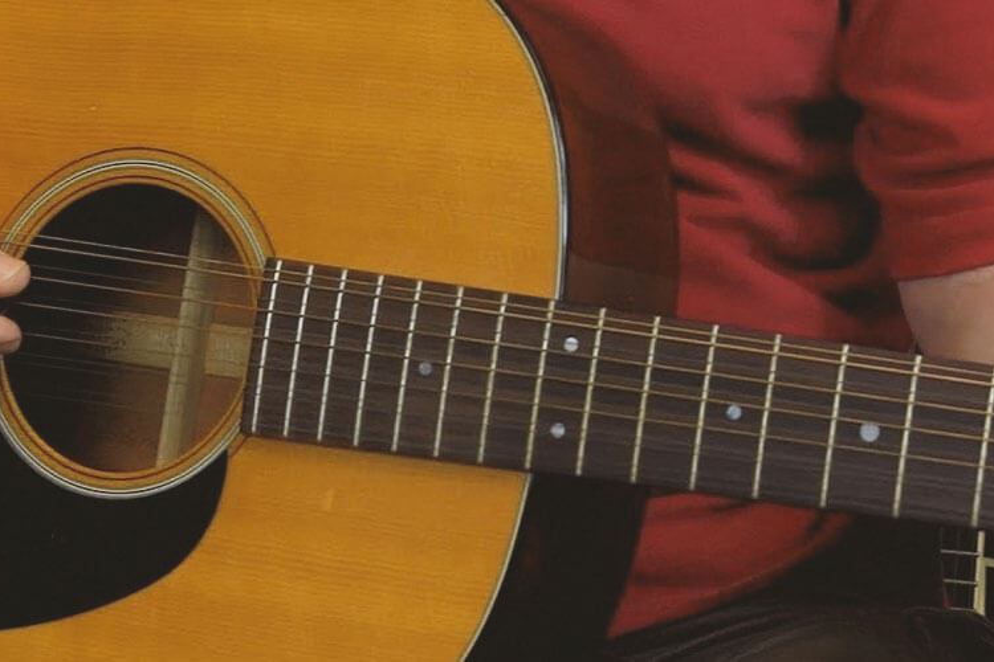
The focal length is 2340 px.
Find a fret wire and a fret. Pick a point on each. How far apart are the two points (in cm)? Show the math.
Fret wire: pixel (331, 352), depth ≈ 77.3 cm
Fret: pixel (553, 389), depth ≈ 74.8 cm
Difference across the image ≈ 7.2 cm
Depth difference = 77.3 - 74.8 = 2.5 cm
Straight-line distance = √(difference across the image² + depth difference²) = √(7.2² + 2.5²) = 7.6 cm
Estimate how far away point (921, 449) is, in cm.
71.6
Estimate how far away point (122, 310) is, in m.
0.833
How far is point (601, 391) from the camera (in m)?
0.743
